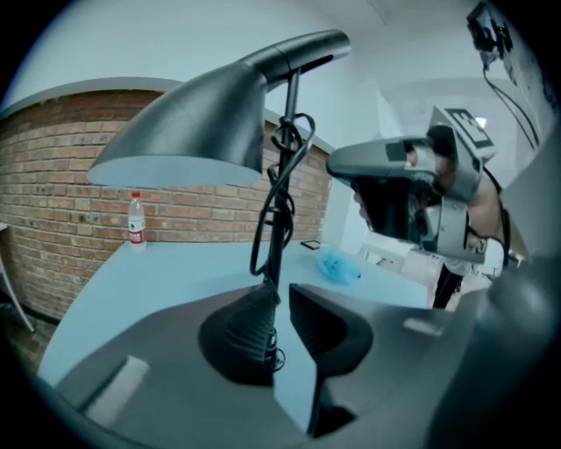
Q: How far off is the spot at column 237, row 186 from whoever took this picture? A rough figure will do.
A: 64 cm or so.
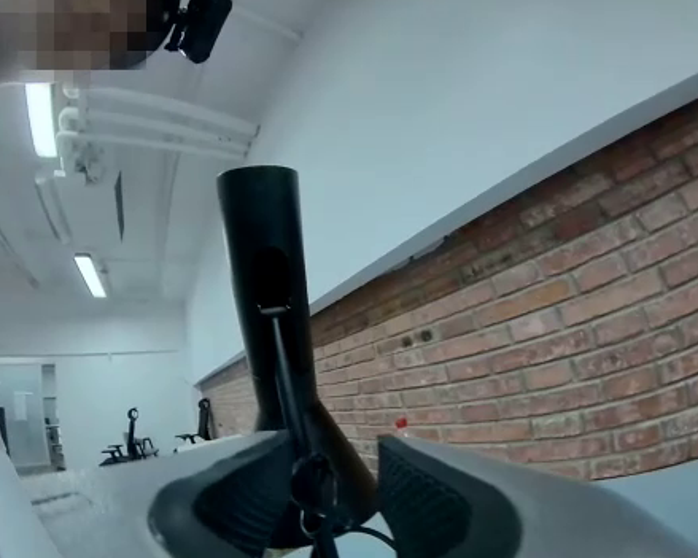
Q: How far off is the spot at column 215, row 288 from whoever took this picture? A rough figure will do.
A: 201 cm or so.
